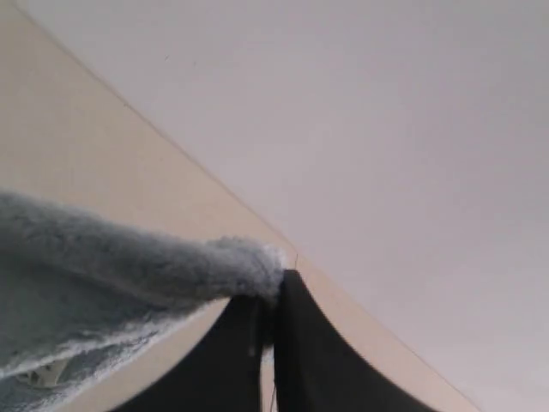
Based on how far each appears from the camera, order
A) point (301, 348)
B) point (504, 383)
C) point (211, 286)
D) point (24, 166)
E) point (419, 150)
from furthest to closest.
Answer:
1. point (504, 383)
2. point (419, 150)
3. point (24, 166)
4. point (211, 286)
5. point (301, 348)

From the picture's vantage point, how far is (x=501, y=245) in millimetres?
610

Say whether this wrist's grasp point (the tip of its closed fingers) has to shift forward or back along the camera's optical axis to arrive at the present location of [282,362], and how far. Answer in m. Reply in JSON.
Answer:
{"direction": "back", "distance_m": 0.029}

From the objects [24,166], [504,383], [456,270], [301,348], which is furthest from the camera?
[504,383]

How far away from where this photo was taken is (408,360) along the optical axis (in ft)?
2.823

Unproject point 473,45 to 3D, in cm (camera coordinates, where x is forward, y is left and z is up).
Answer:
(41.5, -19.5, 13.8)

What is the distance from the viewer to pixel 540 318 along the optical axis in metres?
0.709

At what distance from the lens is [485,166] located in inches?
20.32

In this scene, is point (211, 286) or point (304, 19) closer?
point (211, 286)

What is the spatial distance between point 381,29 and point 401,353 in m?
0.663

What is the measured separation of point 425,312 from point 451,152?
1.241 ft

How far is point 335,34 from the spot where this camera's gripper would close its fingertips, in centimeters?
37.0

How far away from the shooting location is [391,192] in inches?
22.80

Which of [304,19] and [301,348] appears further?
[304,19]

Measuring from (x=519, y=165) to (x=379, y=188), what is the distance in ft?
0.543

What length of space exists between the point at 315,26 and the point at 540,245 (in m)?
0.440

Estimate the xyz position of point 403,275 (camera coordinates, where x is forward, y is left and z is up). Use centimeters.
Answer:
(70.8, -21.8, -14.7)

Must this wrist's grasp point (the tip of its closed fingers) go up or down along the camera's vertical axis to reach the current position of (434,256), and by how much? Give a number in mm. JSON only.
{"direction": "down", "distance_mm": 73}

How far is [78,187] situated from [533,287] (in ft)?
2.171

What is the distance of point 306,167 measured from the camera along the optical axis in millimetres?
578

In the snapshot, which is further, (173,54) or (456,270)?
(456,270)

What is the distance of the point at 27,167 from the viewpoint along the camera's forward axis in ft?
1.395

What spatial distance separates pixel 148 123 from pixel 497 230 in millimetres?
500

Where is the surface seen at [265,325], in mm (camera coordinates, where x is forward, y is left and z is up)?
(102, 2, -33)

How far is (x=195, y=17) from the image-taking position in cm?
44.5

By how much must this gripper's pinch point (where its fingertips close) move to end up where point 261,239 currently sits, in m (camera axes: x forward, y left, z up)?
(0.540, 0.018, -0.048)

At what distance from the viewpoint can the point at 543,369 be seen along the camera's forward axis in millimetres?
825
